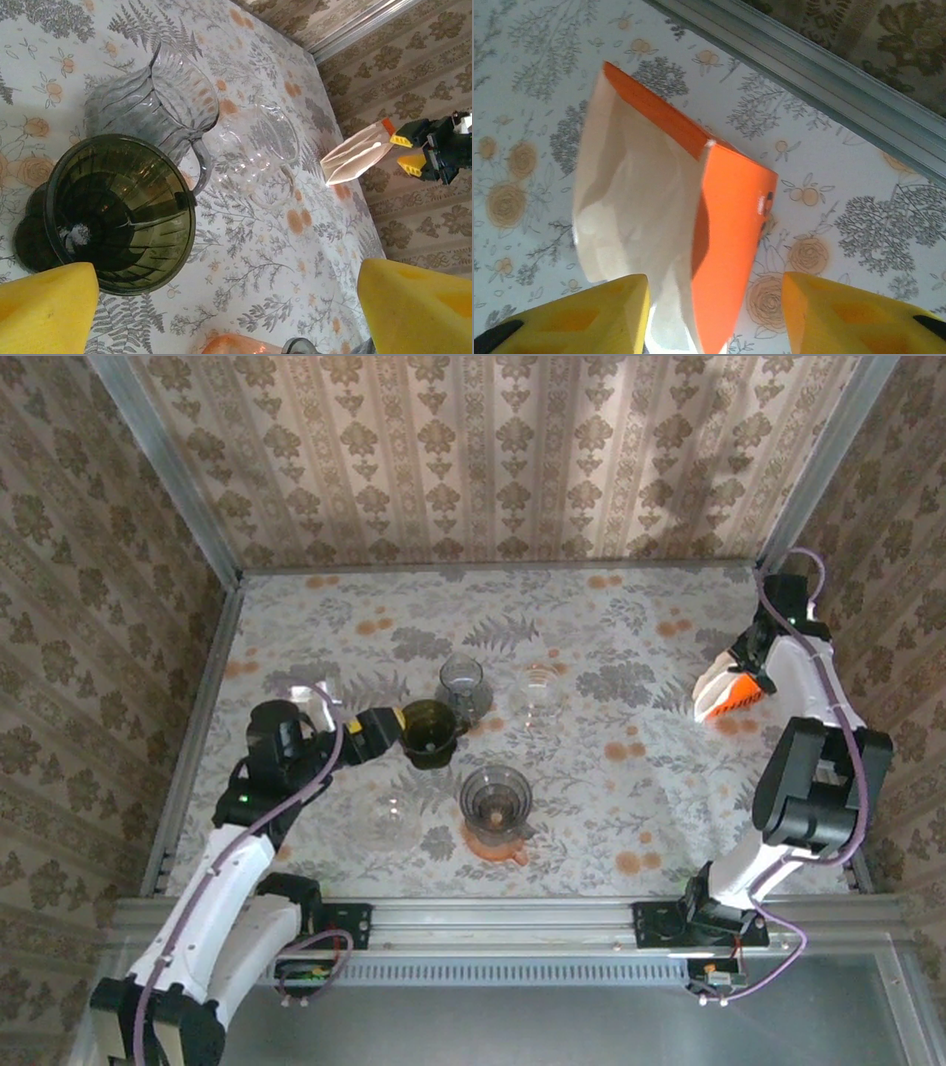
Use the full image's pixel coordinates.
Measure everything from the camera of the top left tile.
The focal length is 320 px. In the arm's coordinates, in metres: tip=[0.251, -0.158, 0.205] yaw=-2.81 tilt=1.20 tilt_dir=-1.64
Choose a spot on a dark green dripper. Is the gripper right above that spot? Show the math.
Dark green dripper: at (118, 211)
Where the gripper would land: (24, 326)
Offset right in the image ≈ 0.037 m
Offset up in the image ≈ 0.082 m
Image right, in the arm's axes = (cos(yaw), sin(yaw)) = (cos(-2.81), sin(-2.81)) = (-0.946, -0.326)
Image up, in the arm's axes = (-sin(yaw), cos(yaw)) = (0.326, -0.946)
Move = offset right × image right + offset up × image up = 0.037 × (-0.946, -0.326) + 0.082 × (0.326, -0.946) = (-0.008, -0.090) m
Target = tip + move = (0.251, -0.158) + (-0.008, -0.090) = (0.243, -0.248) m
Distance to move = √((-0.008)² + (-0.090)²) = 0.090 m
Lined up (within 0.02 m)? 0.090 ≥ 0.02, so no
